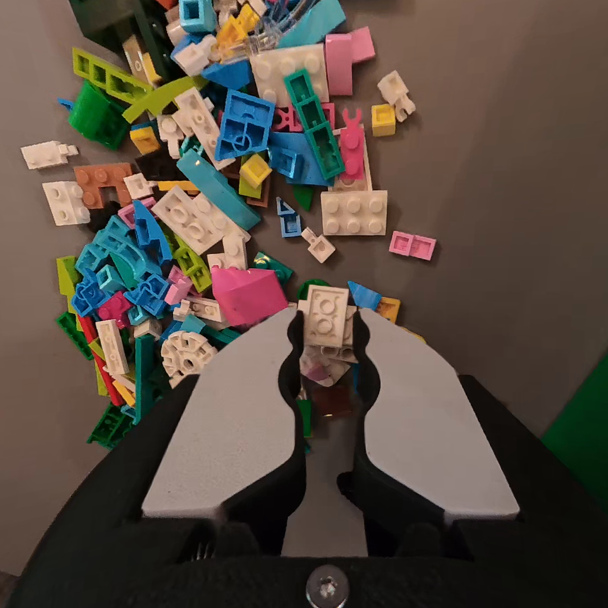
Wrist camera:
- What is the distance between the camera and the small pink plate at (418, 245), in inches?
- 6 in
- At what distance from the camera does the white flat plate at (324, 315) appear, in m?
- 0.14 m
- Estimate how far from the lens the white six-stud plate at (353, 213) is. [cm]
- 14 cm
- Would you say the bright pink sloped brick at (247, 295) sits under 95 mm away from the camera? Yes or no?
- No
